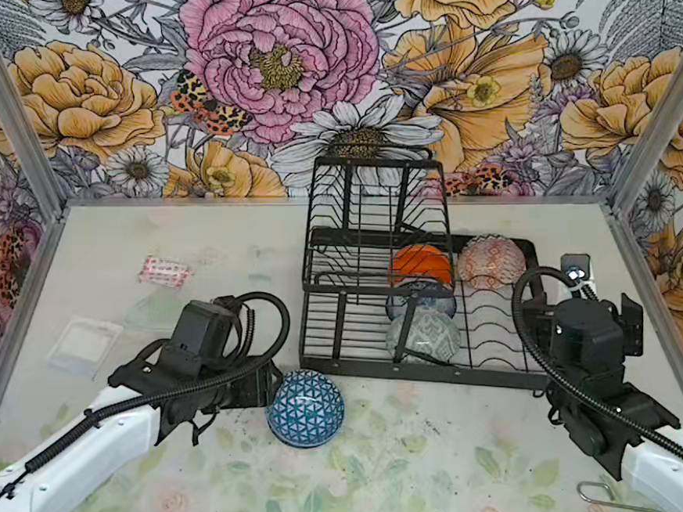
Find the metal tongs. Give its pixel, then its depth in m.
(580, 484), 0.868 m
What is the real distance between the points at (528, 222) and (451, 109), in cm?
29.7
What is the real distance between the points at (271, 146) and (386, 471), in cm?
64.3
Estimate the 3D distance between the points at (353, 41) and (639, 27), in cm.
47.8
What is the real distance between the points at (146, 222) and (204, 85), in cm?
31.3
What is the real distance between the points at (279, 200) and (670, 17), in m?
0.772
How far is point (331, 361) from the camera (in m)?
0.929
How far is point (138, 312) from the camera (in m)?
1.075
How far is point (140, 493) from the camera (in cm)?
86.4
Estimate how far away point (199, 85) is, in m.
1.071
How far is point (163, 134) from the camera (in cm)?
115.8
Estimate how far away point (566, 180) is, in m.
1.253
